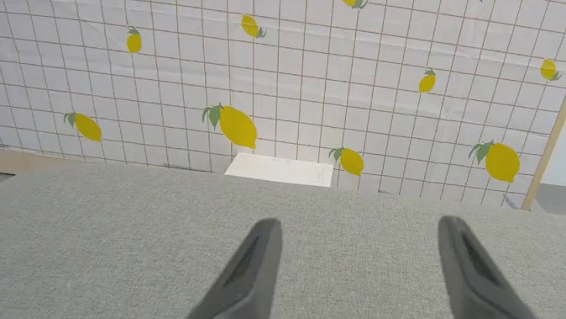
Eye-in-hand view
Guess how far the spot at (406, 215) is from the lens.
Roughly 37.0 centimeters.
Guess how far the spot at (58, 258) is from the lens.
Roughly 30.8 centimeters.
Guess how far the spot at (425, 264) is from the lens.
Roughly 29.8 centimeters.
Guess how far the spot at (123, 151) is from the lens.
Roughly 101.4 centimeters.
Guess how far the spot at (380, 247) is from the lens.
Roughly 31.8 centimeters.
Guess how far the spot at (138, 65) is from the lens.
Roughly 91.1 centimeters.
